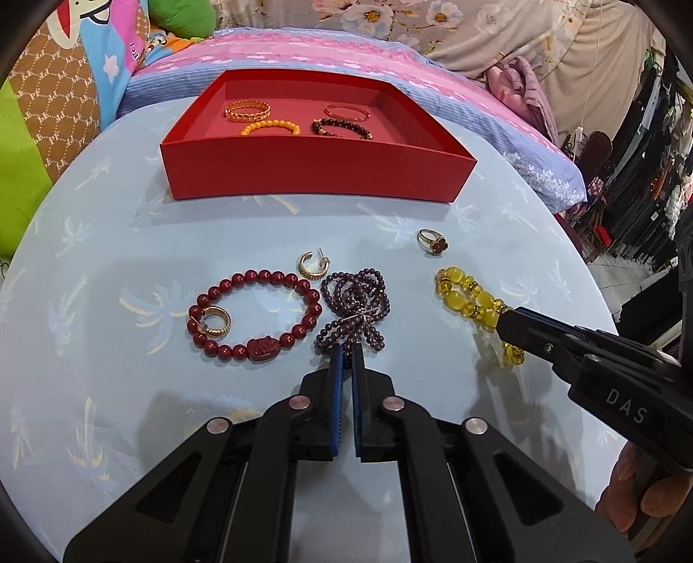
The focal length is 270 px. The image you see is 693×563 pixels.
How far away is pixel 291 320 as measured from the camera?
0.14 m

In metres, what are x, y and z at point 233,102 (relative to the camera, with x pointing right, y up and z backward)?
(-0.156, 0.247, -0.282)

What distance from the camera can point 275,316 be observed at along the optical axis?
137 millimetres

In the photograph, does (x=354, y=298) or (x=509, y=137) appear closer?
(x=354, y=298)

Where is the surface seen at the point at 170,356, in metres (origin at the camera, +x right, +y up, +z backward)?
(-0.090, -0.038, -0.110)

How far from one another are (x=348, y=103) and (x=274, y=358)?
1.219 feet

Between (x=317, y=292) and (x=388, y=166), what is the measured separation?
11.0 cm

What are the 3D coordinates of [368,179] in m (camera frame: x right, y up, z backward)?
(0.017, 0.077, -0.191)

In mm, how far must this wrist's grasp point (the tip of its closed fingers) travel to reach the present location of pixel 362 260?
63

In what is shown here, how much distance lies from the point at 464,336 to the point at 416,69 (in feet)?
2.75

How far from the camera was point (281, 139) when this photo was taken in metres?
0.15

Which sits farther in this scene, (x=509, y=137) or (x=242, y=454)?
(x=509, y=137)

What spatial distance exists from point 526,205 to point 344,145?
27.3 cm

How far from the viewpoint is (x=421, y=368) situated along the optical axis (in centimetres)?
13.7

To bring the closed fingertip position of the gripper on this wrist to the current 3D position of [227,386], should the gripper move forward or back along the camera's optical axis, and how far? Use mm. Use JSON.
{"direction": "back", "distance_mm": 20}

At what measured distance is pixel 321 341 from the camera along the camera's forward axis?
0.13 meters

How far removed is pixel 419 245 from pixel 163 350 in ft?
0.59

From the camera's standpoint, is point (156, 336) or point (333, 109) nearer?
point (156, 336)

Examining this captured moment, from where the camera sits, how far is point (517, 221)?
0.25 meters

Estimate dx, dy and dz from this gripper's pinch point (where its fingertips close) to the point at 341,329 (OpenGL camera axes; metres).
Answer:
(-0.003, 0.010, -0.005)

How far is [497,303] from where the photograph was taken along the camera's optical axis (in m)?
0.16

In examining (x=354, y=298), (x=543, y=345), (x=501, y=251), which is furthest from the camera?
(x=501, y=251)

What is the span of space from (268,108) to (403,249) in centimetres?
24.5

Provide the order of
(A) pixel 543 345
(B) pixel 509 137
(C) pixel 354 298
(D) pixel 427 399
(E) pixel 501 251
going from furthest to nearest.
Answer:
(B) pixel 509 137, (E) pixel 501 251, (C) pixel 354 298, (D) pixel 427 399, (A) pixel 543 345

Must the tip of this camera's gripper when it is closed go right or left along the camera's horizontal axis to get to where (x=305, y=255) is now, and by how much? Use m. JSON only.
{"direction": "left", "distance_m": 0.025}

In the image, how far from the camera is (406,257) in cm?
18.0

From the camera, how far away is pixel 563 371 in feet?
0.26
